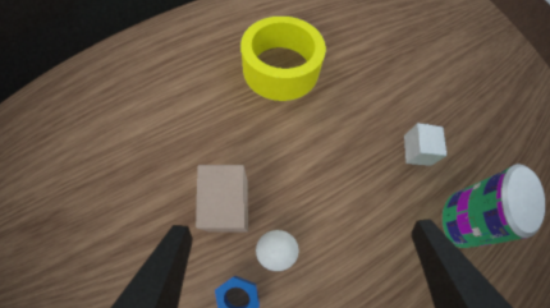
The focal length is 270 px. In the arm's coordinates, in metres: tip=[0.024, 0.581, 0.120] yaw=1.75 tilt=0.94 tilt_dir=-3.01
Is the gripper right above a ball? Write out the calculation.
Ball: at (277, 251)
Spot straight below the gripper: (286, 241)
Offset right in the image ≈ -0.009 m
Offset up in the image ≈ -0.009 m
Image right, in the arm's axes = (cos(yaw), sin(yaw)) = (cos(1.75), sin(1.75)) = (-0.178, 0.984)
Image up, in the arm's axes = (-sin(yaw), cos(yaw)) = (-0.984, -0.178)
Move = offset right × image right + offset up × image up = -0.009 × (-0.178, 0.984) + (-0.009) × (-0.984, -0.178) = (0.010, -0.007) m
New position = tip + move = (0.024, 0.581) + (0.010, -0.007) = (0.034, 0.574) m
Length of the move = √(0.010² + (-0.007)²) = 0.012 m
Lined up (within 0.02 m)? 0.012 < 0.02, so yes
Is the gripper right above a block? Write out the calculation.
Block: at (221, 198)
Spot straight below the gripper: (286, 241)
Offset right in the image ≈ -0.057 m
Offset up in the image ≈ 0.036 m
Image right, in the arm's axes = (cos(yaw), sin(yaw)) = (cos(1.75), sin(1.75)) = (-0.178, 0.984)
Image up, in the arm's axes = (-sin(yaw), cos(yaw)) = (-0.984, -0.178)
Move = offset right × image right + offset up × image up = -0.057 × (-0.178, 0.984) + 0.036 × (-0.984, -0.178) = (-0.025, -0.062) m
New position = tip + move = (0.024, 0.581) + (-0.025, -0.062) = (-0.001, 0.519) m
Length of the move = √((-0.025)² + (-0.062)²) = 0.067 m
Lined up (within 0.02 m)? 0.067 ≥ 0.02, so no
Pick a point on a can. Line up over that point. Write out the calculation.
Can: at (495, 209)
Spot straight below the gripper: (286, 241)
Offset right in the image ≈ 0.187 m
Offset up in the image ≈ 0.005 m
Image right, in the arm's axes = (cos(yaw), sin(yaw)) = (cos(1.75), sin(1.75)) = (-0.178, 0.984)
Image up, in the arm's axes = (-sin(yaw), cos(yaw)) = (-0.984, -0.178)
Move = offset right × image right + offset up × image up = 0.187 × (-0.178, 0.984) + 0.005 × (-0.984, -0.178) = (-0.038, 0.183) m
New position = tip + move = (0.024, 0.581) + (-0.038, 0.183) = (-0.014, 0.764) m
Length of the move = √((-0.038)² + 0.183²) = 0.187 m
Lined up before moving (within 0.02 m)? 0.187 ≥ 0.02, so no
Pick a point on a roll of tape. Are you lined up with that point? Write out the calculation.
Roll of tape: at (288, 38)
Spot straight below the gripper: (286, 241)
Offset right in the image ≈ 0.006 m
Offset up in the image ≈ 0.254 m
Image right, in the arm's axes = (cos(yaw), sin(yaw)) = (cos(1.75), sin(1.75)) = (-0.178, 0.984)
Image up, in the arm's axes = (-sin(yaw), cos(yaw)) = (-0.984, -0.178)
Move = offset right × image right + offset up × image up = 0.006 × (-0.178, 0.984) + 0.254 × (-0.984, -0.178) = (-0.251, -0.039) m
New position = tip + move = (0.024, 0.581) + (-0.251, -0.039) = (-0.227, 0.542) m
Length of the move = √((-0.251)² + (-0.039)²) = 0.254 m
Lined up (within 0.02 m)? 0.254 ≥ 0.02, so no
